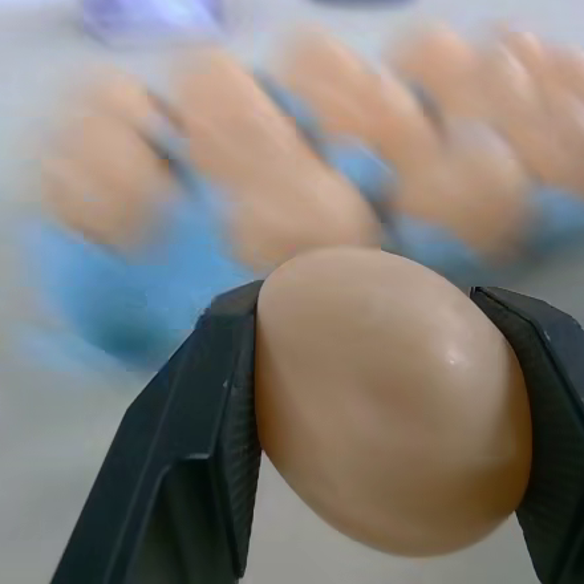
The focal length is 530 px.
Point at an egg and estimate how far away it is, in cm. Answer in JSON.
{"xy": [390, 398], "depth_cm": 6.9}
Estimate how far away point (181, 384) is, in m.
0.07
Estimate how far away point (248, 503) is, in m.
0.07
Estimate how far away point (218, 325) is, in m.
0.07
